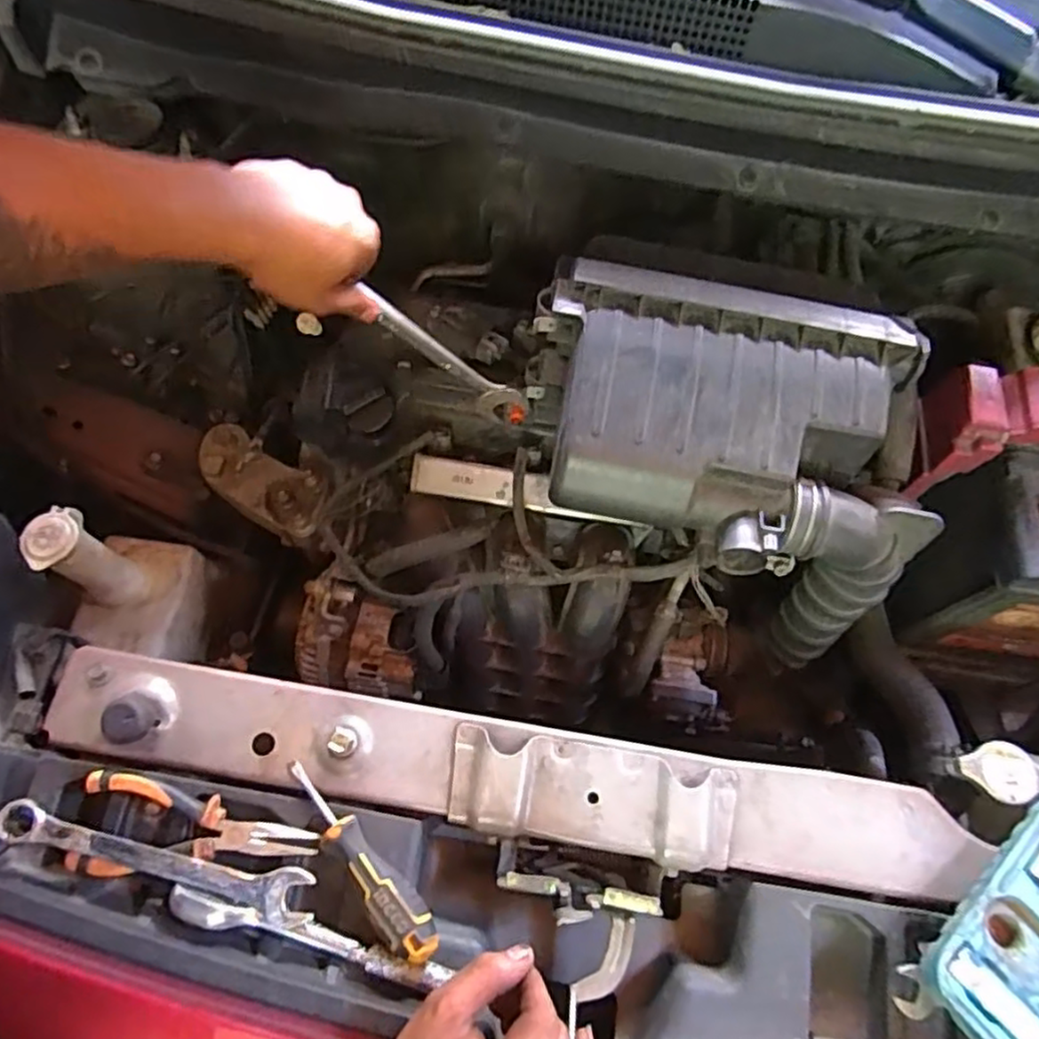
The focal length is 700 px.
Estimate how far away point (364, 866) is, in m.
0.44
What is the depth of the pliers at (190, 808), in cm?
45.6
